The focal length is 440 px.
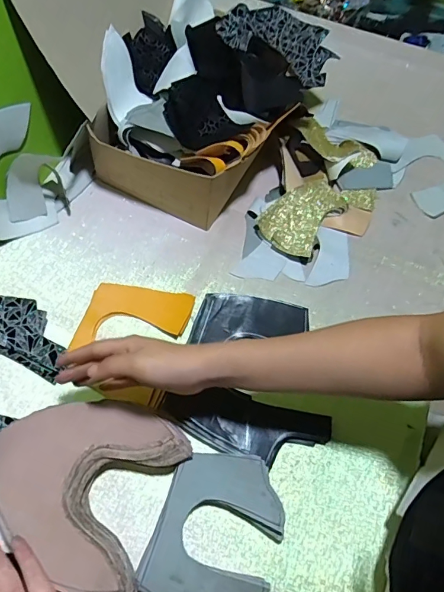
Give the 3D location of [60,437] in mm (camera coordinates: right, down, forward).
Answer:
(-167, 146, 460)

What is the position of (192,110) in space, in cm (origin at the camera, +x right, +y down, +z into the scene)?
(-3.9, -24.4, 56.4)

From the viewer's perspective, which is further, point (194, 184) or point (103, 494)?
point (194, 184)

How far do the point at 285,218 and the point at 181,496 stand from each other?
1.224ft

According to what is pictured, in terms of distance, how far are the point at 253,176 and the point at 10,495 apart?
51.9 cm

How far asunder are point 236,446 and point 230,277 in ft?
0.71

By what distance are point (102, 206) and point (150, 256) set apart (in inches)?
4.48

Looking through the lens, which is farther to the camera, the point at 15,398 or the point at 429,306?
the point at 429,306

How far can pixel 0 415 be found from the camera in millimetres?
492

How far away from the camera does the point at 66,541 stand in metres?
0.42

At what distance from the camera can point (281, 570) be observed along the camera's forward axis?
0.46m

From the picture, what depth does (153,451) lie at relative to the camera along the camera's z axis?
18.20 inches

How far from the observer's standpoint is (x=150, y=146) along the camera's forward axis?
1.977 feet

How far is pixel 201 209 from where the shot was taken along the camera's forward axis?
59.6 centimetres

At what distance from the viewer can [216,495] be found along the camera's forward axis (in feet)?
1.53

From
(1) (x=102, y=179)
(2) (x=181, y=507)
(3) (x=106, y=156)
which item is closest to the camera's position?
(2) (x=181, y=507)

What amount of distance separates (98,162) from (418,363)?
0.47 meters

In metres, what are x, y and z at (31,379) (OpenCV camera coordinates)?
(-0.227, 0.099, 0.522)

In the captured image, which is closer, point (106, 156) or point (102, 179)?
point (106, 156)

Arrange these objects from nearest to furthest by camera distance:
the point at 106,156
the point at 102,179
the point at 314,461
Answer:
the point at 314,461 < the point at 106,156 < the point at 102,179

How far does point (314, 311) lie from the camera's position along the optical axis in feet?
1.95

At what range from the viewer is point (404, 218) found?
2.178ft

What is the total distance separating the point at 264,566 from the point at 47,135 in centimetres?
59.7
